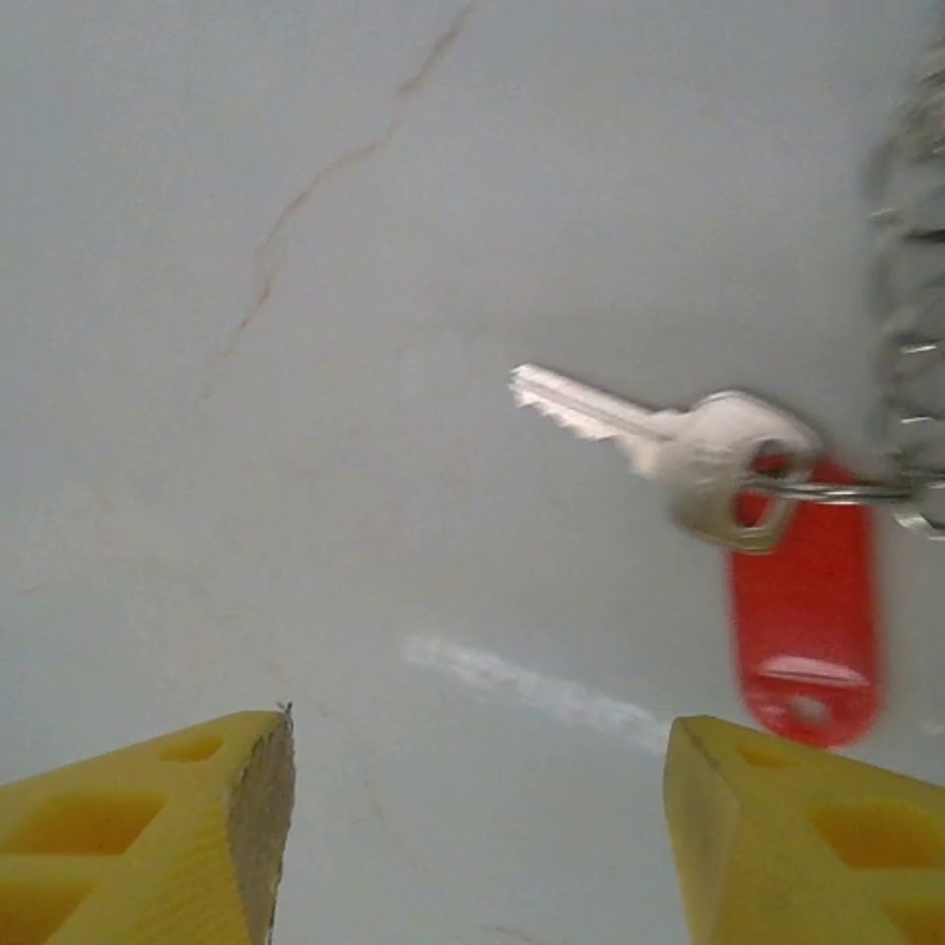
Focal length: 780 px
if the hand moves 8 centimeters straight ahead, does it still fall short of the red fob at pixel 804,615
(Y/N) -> N
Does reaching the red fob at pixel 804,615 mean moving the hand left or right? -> Hmm, right.
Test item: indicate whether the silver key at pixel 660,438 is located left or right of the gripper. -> Right for the silver key at pixel 660,438.
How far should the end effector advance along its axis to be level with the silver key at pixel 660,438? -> 2.0 inches in the pointing direction.
